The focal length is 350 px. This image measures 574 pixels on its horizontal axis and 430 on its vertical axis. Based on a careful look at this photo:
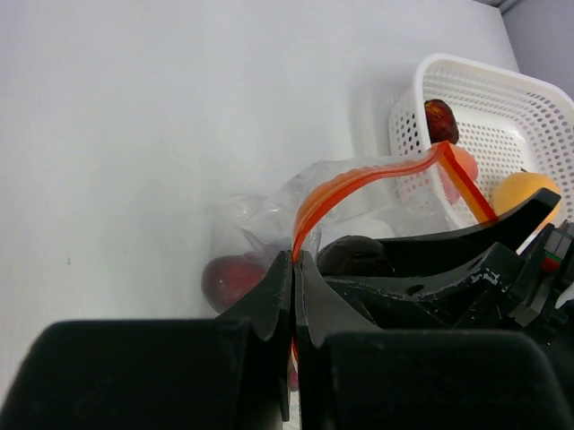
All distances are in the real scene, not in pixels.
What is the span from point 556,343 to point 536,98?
55.0cm

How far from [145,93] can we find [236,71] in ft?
0.353

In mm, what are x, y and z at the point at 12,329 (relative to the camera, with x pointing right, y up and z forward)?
(-213, -87, 264)

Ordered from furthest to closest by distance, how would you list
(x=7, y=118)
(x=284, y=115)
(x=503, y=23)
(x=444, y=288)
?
(x=503, y=23), (x=284, y=115), (x=7, y=118), (x=444, y=288)

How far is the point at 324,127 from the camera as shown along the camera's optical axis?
0.435m

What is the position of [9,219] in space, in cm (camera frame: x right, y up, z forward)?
(-22.8, -0.4, 28.0)

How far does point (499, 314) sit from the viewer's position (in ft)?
0.420

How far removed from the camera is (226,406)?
0.032 meters

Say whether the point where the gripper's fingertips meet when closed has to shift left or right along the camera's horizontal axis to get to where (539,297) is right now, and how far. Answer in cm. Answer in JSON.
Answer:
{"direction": "right", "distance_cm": 9.0}

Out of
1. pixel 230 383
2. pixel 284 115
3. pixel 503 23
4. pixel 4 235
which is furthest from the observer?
pixel 503 23

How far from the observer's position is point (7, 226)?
0.914ft

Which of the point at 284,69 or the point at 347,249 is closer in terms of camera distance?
the point at 347,249

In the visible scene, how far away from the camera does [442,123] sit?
43.1 centimetres

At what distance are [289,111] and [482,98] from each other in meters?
0.313

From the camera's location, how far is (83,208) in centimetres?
30.5

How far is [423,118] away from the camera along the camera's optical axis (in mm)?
386

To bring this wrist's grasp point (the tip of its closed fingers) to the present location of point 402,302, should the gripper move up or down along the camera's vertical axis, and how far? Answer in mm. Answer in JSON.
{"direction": "down", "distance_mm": 21}

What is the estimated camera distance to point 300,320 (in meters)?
0.079

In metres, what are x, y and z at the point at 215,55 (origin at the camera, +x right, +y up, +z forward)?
(-0.087, 0.183, 0.399)

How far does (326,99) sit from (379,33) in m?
0.175

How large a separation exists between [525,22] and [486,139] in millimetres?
333

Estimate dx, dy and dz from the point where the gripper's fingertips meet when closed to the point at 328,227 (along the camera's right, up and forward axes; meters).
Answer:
(0.041, 0.005, 0.248)

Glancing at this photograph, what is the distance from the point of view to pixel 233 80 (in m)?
0.400

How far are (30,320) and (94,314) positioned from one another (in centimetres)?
4.4

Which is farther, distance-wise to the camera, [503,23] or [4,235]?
[503,23]

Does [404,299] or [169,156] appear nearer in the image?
[404,299]

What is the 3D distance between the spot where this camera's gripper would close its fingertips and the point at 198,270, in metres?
0.205
